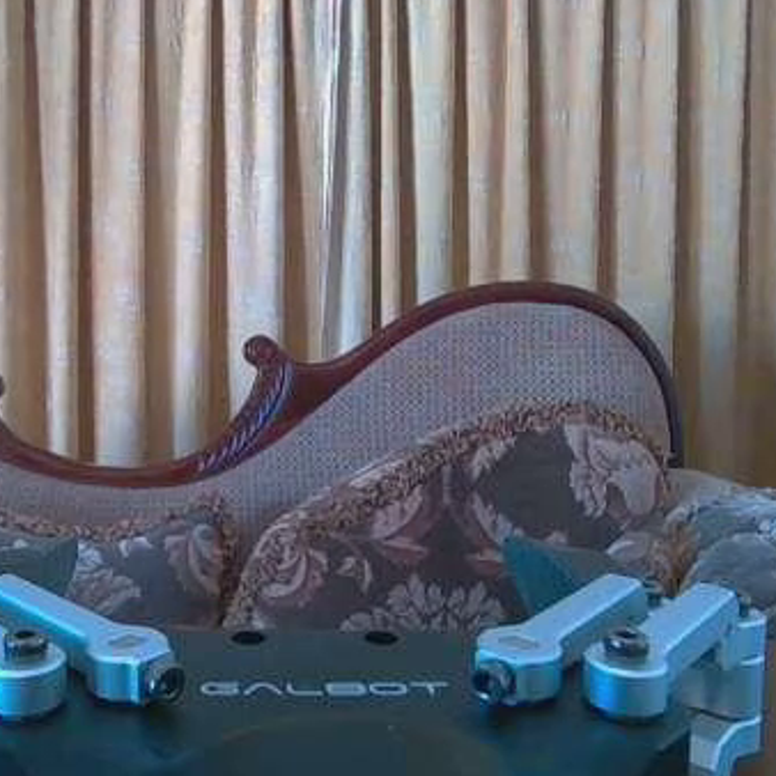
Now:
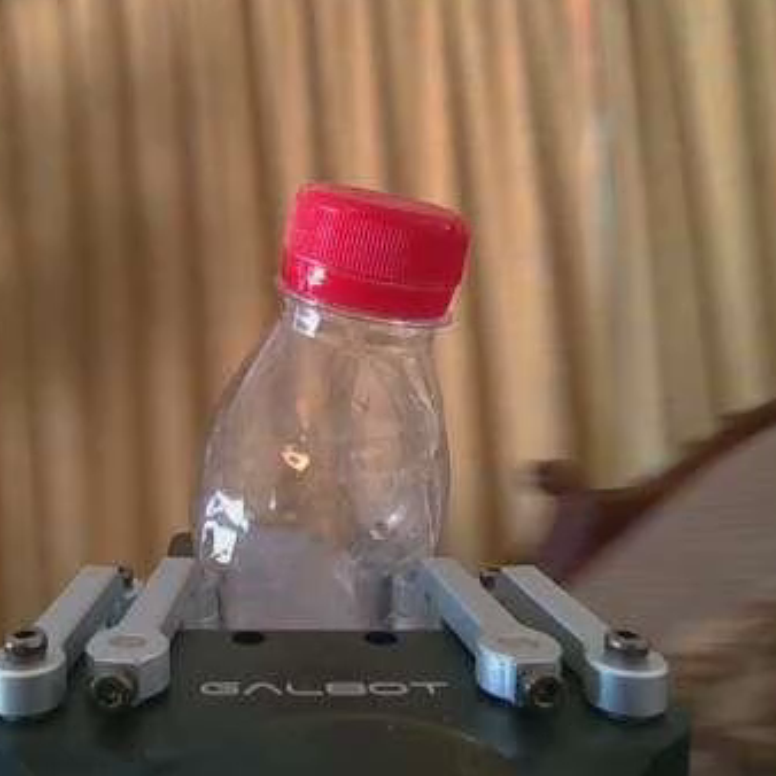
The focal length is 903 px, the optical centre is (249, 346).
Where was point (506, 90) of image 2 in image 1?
[259, 14]
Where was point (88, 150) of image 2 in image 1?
out of view
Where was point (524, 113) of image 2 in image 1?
[273, 37]
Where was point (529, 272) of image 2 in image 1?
[264, 181]
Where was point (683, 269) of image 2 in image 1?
[390, 194]
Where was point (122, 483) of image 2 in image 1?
out of view
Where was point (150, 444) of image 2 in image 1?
out of view
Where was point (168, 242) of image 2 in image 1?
out of view
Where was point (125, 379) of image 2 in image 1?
out of view
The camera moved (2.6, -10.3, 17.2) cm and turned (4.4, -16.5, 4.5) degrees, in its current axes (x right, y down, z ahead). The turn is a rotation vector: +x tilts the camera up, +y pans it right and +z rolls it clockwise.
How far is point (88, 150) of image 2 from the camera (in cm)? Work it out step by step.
Match in image 1: out of view, so can't triangulate
Depth ≈ 247.4 cm
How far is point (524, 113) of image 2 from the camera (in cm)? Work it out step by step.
Match in image 1: (273, 37)
Lens distortion: small
Without the rotation = (273, 37) rotated by (-4.4, 16.5, -4.5) degrees = (516, 89)
Parallax in y = 89 - 113 = -24 px
Pixels from centre = 89 - 346 = -257 px
Depth = (focal length × move down - pixels from centre × move ahead) / parallax = (903 × (-10.3) - (-257) × 17.2) / (-24) = (-9300.9 - (-4420.4)) / (-24) = -4880.5 / (-24) = 203.4 cm
